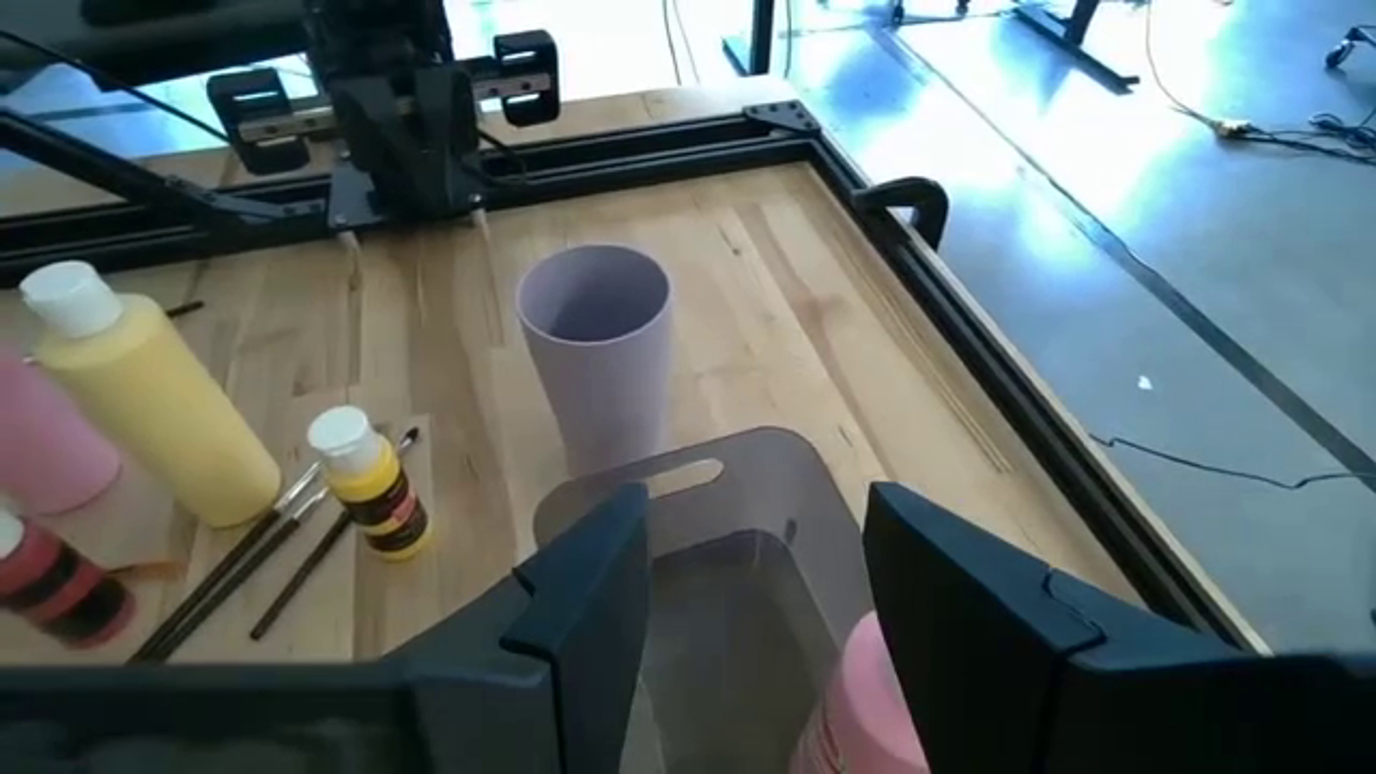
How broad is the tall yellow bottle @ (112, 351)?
5.4cm.

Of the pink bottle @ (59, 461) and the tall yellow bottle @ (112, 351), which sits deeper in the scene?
The pink bottle.

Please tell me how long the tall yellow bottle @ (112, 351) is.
16.3cm.

